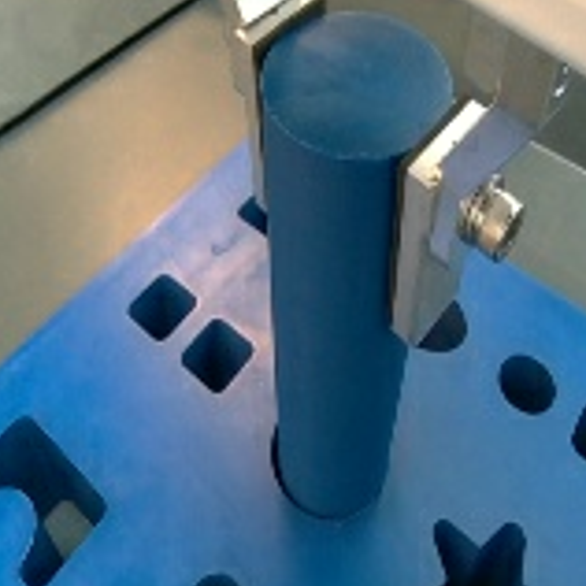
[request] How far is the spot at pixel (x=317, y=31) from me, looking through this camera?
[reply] 4.9 in.
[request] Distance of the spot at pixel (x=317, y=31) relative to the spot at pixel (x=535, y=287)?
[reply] 6.6 in.
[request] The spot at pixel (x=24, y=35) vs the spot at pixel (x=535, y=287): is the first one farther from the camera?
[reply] Yes.
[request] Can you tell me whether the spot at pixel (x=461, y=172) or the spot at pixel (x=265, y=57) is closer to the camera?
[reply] The spot at pixel (x=461, y=172).
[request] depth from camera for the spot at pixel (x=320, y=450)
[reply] 6.3 in.
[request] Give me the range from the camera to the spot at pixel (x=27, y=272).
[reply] 12.8 in.
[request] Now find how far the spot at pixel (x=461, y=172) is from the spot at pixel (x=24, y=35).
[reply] 15.1 in.
